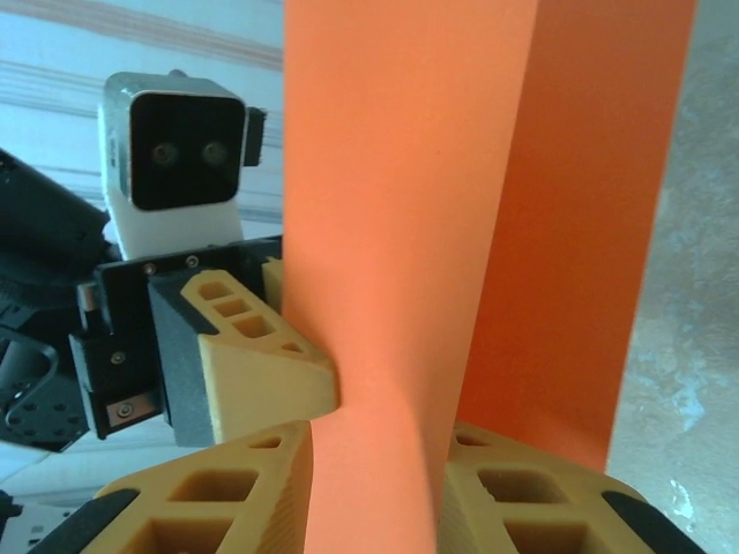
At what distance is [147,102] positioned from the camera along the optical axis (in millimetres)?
143

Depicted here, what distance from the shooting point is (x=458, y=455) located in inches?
2.91

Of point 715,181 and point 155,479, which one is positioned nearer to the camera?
point 155,479

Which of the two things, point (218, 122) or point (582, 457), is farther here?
point (218, 122)

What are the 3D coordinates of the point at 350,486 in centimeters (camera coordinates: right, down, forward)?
(-0.4, 5.8, 12.3)

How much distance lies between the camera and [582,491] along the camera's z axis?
6.3 centimetres

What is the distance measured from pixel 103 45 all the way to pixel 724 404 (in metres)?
0.694

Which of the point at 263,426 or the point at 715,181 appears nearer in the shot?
the point at 263,426

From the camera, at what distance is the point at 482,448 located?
0.076 m

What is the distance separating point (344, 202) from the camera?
0.101 m

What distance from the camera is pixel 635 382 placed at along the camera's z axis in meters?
0.223

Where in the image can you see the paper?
[404, 173]

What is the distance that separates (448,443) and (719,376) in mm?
175

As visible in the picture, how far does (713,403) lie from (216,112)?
23.1cm

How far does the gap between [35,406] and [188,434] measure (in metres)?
0.146

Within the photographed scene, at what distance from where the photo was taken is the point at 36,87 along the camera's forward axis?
0.553 m

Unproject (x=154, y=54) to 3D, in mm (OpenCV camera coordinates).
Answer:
(-274, -283, 581)

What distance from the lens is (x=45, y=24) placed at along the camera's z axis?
53.6 cm
